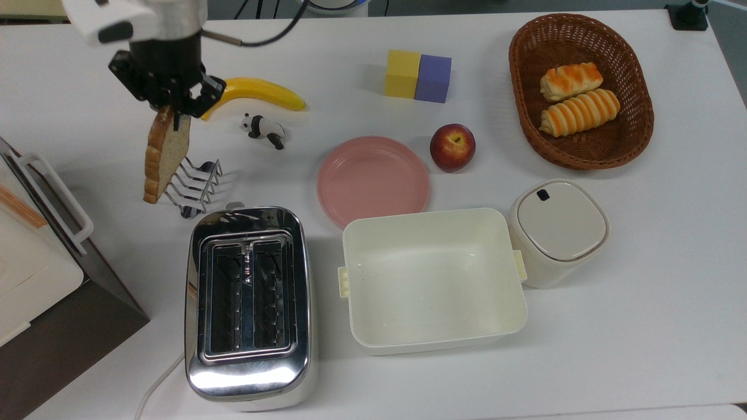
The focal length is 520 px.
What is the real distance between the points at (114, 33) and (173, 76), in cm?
11.0
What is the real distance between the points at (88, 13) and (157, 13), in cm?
5.9
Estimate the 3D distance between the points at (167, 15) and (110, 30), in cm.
5.3
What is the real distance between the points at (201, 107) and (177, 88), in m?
0.038
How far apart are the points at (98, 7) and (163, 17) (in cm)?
5.5
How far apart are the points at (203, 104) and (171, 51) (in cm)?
9.6
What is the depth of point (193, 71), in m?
0.588
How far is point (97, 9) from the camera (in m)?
0.475
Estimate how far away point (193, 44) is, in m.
0.549
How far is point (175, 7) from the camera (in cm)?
48.9
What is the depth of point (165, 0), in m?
0.478
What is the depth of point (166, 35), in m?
0.511
